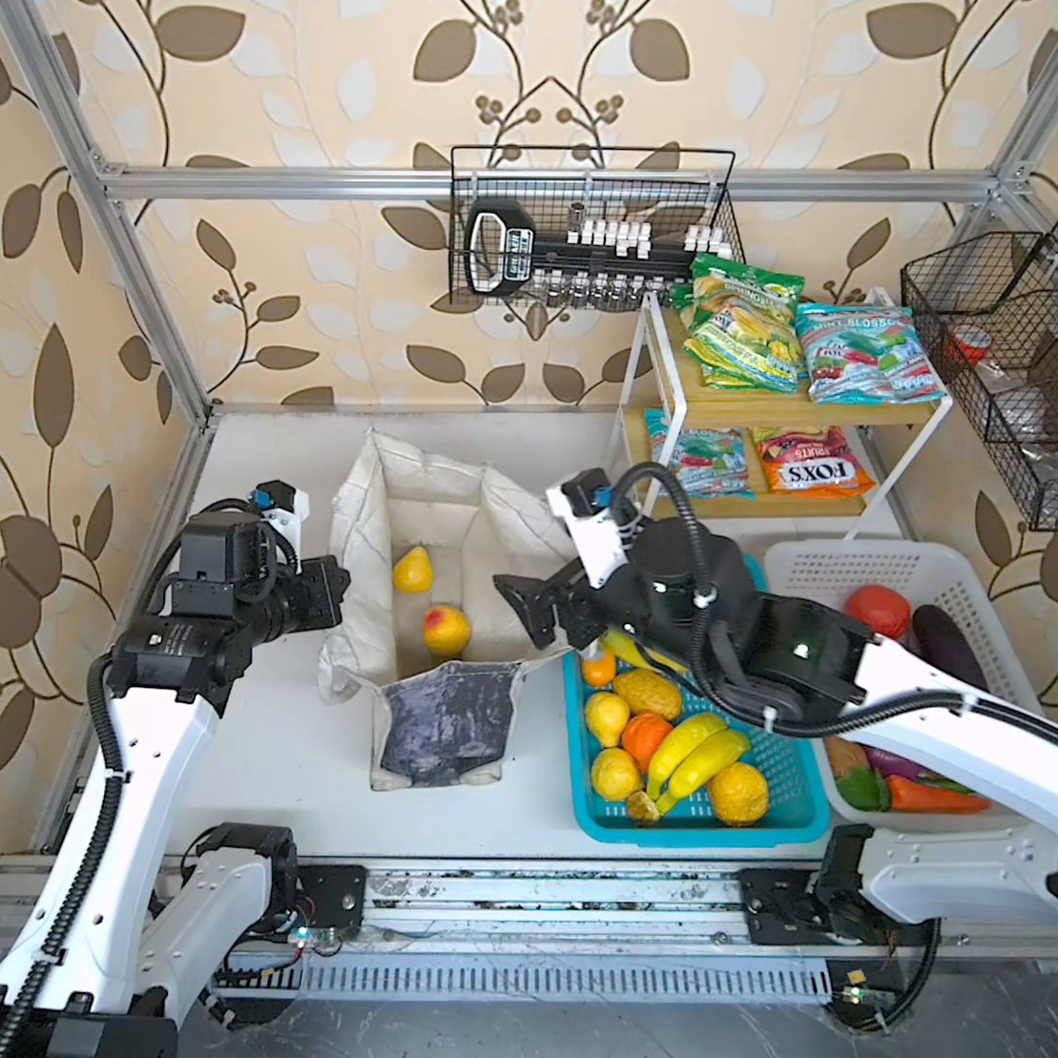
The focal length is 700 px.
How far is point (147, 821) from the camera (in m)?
0.436
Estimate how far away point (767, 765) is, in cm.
81.7
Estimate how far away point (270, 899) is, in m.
0.646
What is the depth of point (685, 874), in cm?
78.6
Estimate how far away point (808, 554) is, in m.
0.933
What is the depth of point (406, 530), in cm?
99.9
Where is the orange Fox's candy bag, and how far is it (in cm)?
(805, 464), 91.2 cm
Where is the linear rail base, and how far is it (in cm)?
(353, 915), 74.7 cm
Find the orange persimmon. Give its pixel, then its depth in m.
(644, 734), 0.814 m
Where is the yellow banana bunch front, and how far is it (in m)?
(694, 751), 0.788 m
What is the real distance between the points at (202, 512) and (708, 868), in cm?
66.0
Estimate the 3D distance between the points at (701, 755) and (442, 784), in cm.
30.4
